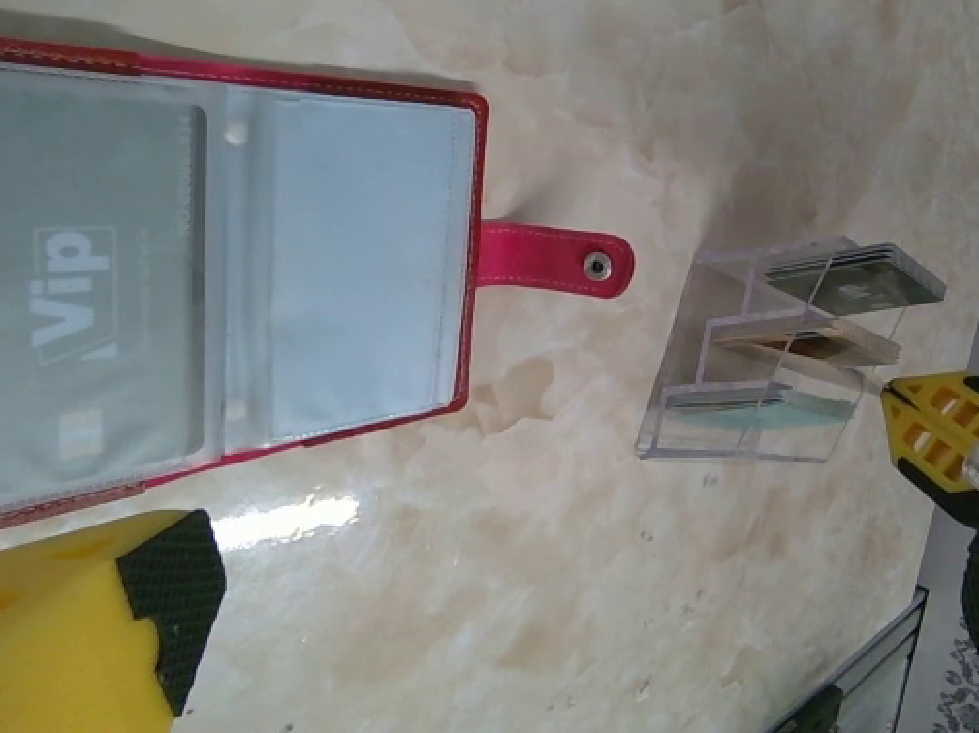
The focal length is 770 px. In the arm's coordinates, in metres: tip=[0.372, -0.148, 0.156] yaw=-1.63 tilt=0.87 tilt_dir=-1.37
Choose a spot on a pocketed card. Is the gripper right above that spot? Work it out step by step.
Pocketed card: at (74, 291)
Spot straight below the gripper: (171, 324)
Gap right in the image ~ -0.019 m
Gap up in the image ~ 0.011 m
Image right, in the arm's axes = (cos(yaw), sin(yaw)) = (cos(-1.63), sin(-1.63)) = (-0.059, -0.998)
Image up, in the arm's axes = (-sin(yaw), cos(yaw)) = (0.998, -0.059)
Move = gap right * image right + gap up * image up = -0.019 * (-0.059, -0.998) + 0.011 * (0.998, -0.059) = (0.012, 0.018) m
New position = tip + move = (0.372, -0.148) + (0.012, 0.018) = (0.384, -0.130) m
Distance to move = sqrt(0.012**2 + 0.018**2) = 0.022 m
Lined up (within 0.02 m)? 0.022 >= 0.02, so no
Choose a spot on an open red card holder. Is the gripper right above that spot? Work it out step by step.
Open red card holder: at (347, 270)
Spot straight below the gripper: (171, 324)
Gap right in the image ~ 0.046 m
Gap up in the image ~ 0.005 m
Image right, in the arm's axes = (cos(yaw), sin(yaw)) = (cos(-1.63), sin(-1.63)) = (-0.059, -0.998)
Image up, in the arm's axes = (-sin(yaw), cos(yaw)) = (0.998, -0.059)
Move = gap right * image right + gap up * image up = 0.046 * (-0.059, -0.998) + 0.005 * (0.998, -0.059) = (0.002, -0.046) m
New position = tip + move = (0.372, -0.148) + (0.002, -0.046) = (0.374, -0.194) m
Distance to move = sqrt(0.002**2 + (-0.046)**2) = 0.046 m
Lined up (within 0.02 m)? 0.046 >= 0.02, so no
